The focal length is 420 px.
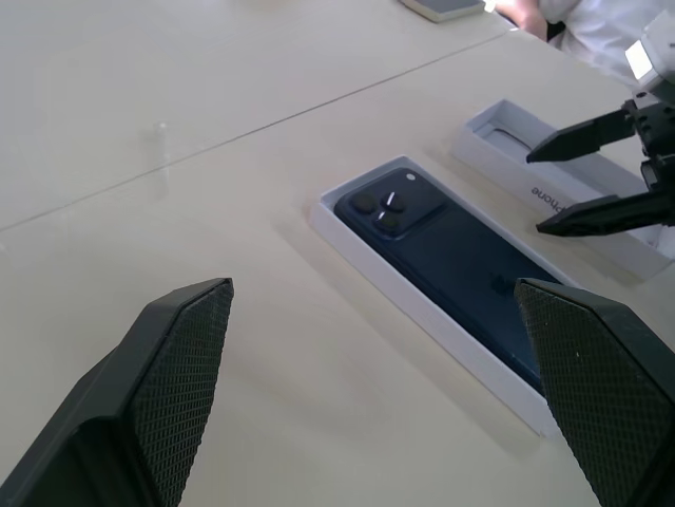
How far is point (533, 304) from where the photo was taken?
9.6 cm

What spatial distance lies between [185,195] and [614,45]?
994mm

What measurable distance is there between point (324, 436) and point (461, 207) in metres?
0.17

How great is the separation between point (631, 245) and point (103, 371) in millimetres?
329

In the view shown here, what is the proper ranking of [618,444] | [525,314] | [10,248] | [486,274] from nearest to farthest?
[618,444], [525,314], [10,248], [486,274]

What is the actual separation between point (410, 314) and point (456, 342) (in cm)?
2.7

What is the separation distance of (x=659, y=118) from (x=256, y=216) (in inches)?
9.51

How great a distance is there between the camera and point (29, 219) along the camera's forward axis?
0.656 feet

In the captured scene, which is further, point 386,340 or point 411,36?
point 411,36

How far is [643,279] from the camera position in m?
0.29

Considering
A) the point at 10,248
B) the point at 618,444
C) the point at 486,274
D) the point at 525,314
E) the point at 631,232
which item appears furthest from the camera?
the point at 631,232

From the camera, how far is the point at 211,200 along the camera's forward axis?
23.7 centimetres

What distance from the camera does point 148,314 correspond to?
0.245 feet

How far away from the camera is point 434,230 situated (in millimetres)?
244

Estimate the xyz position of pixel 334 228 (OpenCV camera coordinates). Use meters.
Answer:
(-0.002, -0.015, 0.233)

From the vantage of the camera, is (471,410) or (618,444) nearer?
(618,444)

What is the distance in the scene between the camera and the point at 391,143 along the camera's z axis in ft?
1.05

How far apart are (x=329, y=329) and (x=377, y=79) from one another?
270 millimetres

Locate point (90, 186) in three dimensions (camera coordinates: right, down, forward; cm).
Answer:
(-13.4, -3.8, 22.3)

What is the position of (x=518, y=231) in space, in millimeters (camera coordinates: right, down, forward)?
(126, -17, 290)

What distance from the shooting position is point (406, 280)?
21.6cm

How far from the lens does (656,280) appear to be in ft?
0.95

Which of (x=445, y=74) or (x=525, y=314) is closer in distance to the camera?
(x=525, y=314)
